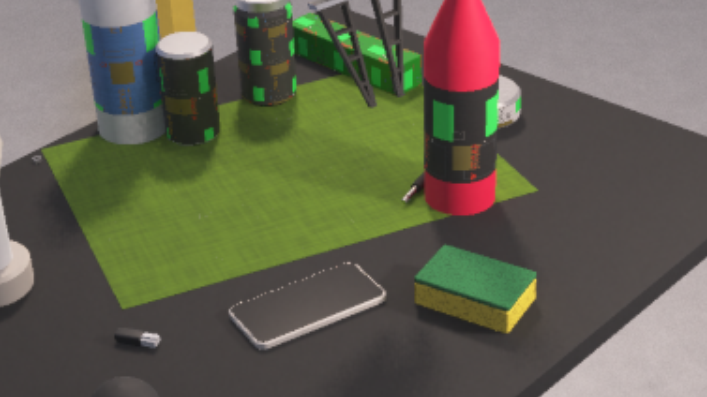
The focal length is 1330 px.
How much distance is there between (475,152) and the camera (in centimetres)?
139.1

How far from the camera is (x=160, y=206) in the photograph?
4.797 feet

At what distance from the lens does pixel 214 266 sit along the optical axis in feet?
4.48

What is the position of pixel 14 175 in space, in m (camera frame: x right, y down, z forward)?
(-0.395, -0.027, 1.529)

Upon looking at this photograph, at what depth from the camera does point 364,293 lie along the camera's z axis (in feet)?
4.29

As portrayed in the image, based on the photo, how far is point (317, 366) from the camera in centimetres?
123.2

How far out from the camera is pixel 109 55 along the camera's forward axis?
151.3cm

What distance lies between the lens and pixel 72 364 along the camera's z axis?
124.1 cm

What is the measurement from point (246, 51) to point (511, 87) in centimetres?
31.7

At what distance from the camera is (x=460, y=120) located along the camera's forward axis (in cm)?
136.7

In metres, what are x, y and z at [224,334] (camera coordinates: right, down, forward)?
(-0.124, 0.130, 1.274)

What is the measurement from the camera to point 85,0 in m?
1.49

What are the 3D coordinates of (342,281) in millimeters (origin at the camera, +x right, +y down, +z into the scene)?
(-12, 83, 1325)
